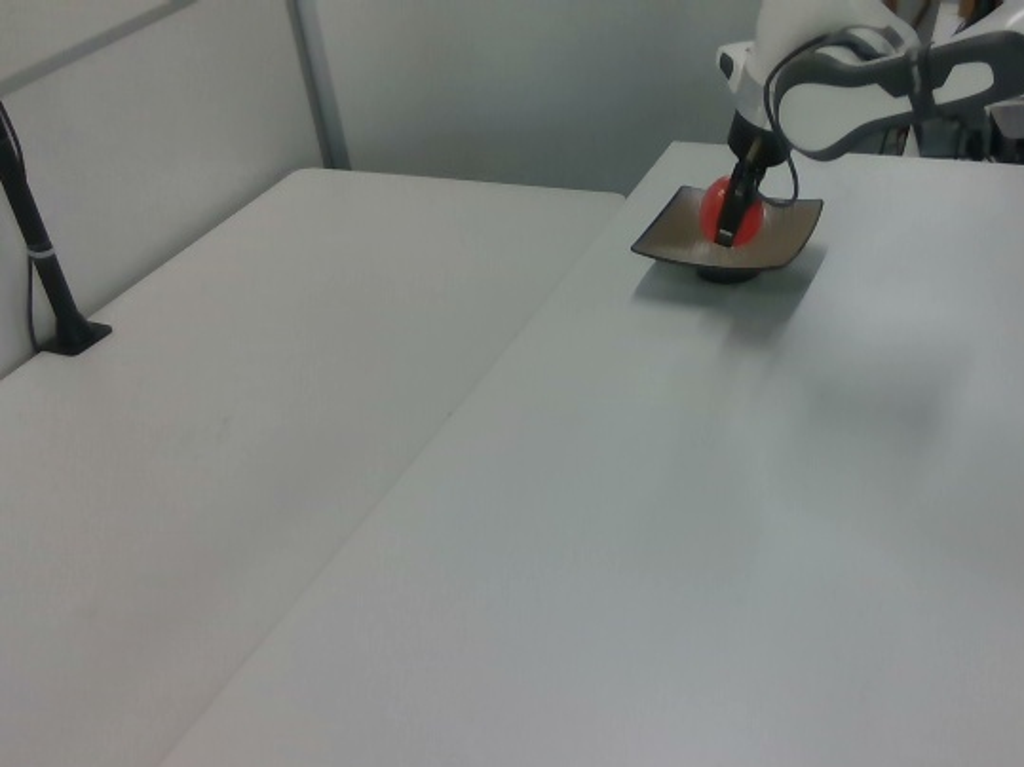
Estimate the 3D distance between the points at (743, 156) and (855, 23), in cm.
20.6
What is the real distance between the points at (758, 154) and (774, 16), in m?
0.167
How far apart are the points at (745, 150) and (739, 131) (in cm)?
2.2
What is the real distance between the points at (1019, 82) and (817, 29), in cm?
23.7
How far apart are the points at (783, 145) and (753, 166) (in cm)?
4.2
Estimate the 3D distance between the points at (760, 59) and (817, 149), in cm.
15.2
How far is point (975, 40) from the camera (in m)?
1.016
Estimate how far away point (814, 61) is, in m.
1.117
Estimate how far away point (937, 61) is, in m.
1.034
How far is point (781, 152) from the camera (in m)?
1.307
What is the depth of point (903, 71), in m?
1.053
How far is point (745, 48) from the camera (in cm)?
129.8
